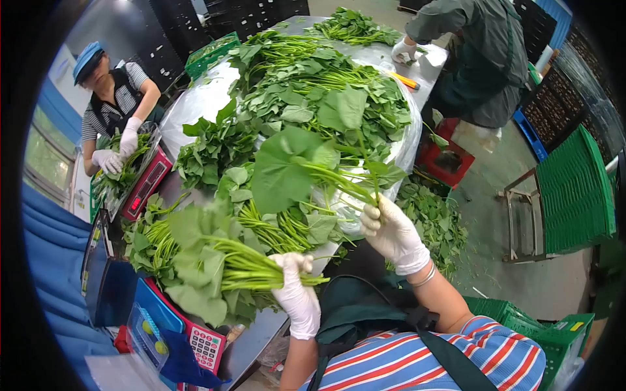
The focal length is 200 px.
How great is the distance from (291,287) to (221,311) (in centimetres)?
10.3

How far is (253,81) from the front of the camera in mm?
564

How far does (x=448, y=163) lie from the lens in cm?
136.2

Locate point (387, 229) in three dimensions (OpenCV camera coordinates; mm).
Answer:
(92, 47, 299)

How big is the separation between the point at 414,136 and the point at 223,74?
3.118 feet

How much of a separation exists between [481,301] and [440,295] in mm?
927

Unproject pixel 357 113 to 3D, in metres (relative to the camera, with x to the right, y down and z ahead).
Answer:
(0.030, -0.086, 0.186)

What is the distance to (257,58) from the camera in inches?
20.60

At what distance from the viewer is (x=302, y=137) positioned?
7.38 inches

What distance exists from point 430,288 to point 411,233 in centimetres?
11.9

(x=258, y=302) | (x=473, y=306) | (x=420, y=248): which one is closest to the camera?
(x=420, y=248)

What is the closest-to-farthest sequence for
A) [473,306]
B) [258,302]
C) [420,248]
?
[420,248], [258,302], [473,306]

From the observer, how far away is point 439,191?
1.15 metres

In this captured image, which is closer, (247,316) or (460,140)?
(247,316)

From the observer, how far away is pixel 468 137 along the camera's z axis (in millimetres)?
790

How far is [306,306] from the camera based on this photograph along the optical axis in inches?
10.15

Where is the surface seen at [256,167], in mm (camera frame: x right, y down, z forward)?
(-72, -32, 194)

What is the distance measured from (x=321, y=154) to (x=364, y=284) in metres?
0.35

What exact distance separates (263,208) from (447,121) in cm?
112.2

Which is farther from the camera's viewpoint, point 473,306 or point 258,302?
point 473,306

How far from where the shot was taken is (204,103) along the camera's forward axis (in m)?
0.70

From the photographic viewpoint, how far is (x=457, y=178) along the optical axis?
1.18 m
